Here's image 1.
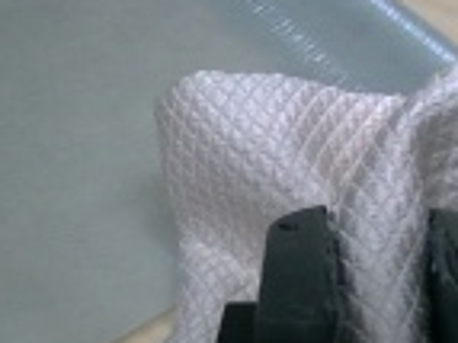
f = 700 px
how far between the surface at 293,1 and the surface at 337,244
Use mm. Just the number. 105
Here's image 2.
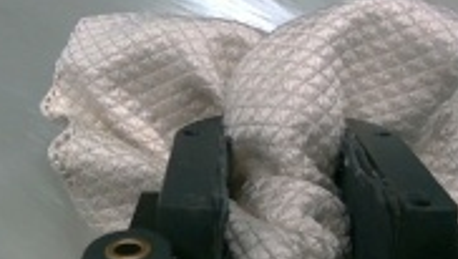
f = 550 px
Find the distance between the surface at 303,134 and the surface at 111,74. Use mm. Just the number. 77
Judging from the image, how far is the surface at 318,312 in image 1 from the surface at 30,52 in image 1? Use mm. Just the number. 135
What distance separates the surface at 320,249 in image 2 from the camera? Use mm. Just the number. 102
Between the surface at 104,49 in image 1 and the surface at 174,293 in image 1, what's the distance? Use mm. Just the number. 81
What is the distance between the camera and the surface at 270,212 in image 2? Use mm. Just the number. 114
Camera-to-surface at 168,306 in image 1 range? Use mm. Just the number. 123
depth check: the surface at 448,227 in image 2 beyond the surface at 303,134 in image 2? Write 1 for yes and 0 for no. 0
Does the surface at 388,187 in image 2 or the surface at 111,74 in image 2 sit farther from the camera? surface at 111,74 in image 2
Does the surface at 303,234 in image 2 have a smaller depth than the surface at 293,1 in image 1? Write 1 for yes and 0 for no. 1
